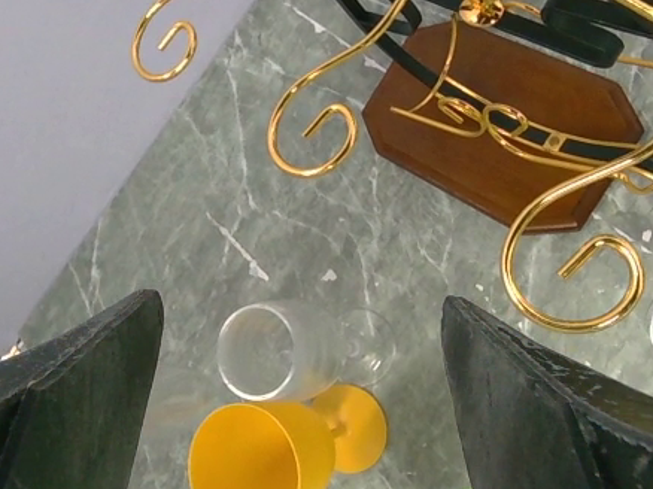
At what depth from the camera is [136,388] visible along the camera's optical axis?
128 millimetres

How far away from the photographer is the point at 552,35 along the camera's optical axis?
0.945 ft

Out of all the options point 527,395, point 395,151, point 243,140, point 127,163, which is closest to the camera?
point 527,395

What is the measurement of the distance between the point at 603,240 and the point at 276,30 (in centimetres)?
48.6

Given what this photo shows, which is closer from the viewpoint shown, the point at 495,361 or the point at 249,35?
the point at 495,361

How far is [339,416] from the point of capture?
0.513m

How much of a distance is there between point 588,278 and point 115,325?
418 millimetres

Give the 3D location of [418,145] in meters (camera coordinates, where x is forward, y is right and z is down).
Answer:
(0.510, 0.079, -0.086)

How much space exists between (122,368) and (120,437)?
1.4 centimetres

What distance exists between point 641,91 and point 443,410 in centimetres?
29.8

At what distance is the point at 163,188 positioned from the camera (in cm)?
64.0

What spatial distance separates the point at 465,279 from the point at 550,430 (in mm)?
418

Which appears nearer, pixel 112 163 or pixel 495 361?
pixel 495 361

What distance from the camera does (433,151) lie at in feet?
1.654

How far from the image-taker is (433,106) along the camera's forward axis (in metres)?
0.508

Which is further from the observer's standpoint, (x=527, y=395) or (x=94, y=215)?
(x=94, y=215)

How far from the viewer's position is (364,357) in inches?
20.36

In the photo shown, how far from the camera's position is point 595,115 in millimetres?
455

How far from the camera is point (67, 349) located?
0.101 m

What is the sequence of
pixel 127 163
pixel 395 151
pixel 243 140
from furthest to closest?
1. pixel 127 163
2. pixel 243 140
3. pixel 395 151

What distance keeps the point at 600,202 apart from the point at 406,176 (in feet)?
0.522

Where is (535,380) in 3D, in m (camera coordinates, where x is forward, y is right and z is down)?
(0.091, 0.032, 0.021)

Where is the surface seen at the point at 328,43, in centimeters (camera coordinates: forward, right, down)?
(58.1, 0.2, -20.1)
